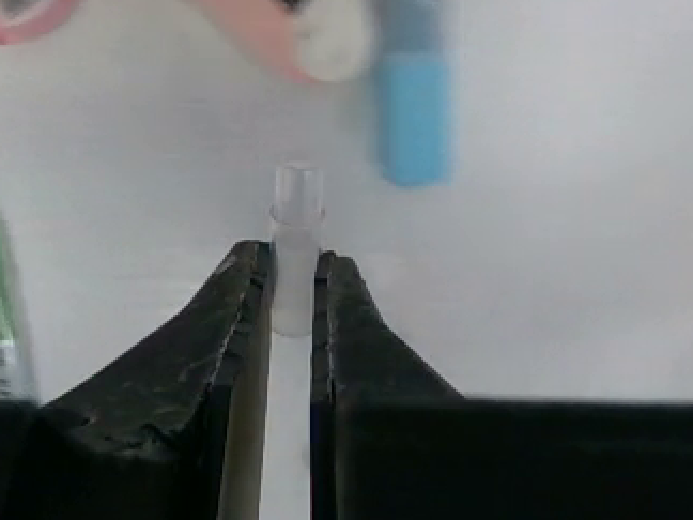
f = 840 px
the point at column 120, row 339 depth (from camera) - 10.7 in
depth difference (the point at column 377, row 200 farther than the point at column 229, row 41) - 1.6 in
camera depth of the point at column 52, row 360 - 10.4 in
depth at the point at column 360, row 456 - 1.3 in
range to the point at column 238, row 371 - 3.6 in
camera range to the point at column 193, row 227 - 10.6 in
distance from the point at column 193, row 227 to the point at column 377, row 200 - 2.6 in
